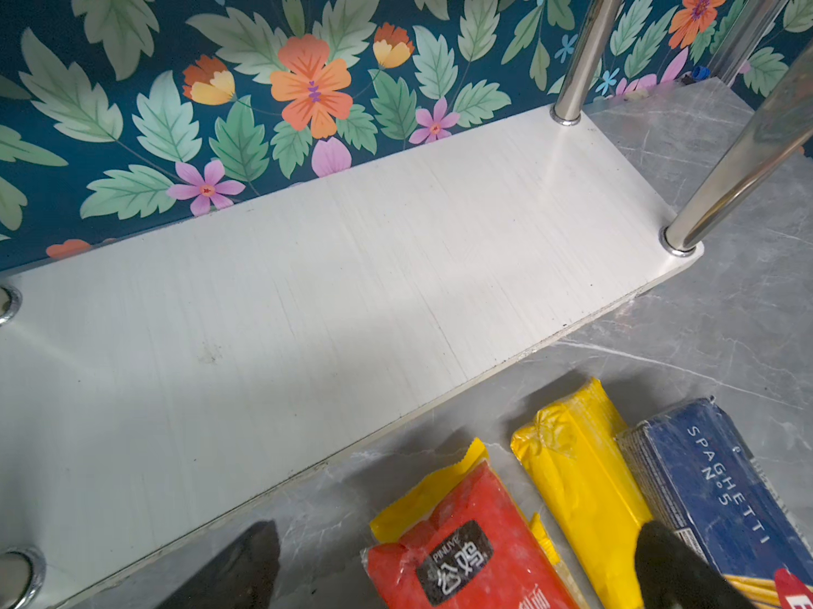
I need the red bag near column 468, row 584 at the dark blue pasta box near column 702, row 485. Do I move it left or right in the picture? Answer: Right
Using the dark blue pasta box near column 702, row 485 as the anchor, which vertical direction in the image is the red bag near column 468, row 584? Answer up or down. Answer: Down
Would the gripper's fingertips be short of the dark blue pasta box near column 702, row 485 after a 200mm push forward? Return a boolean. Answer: False
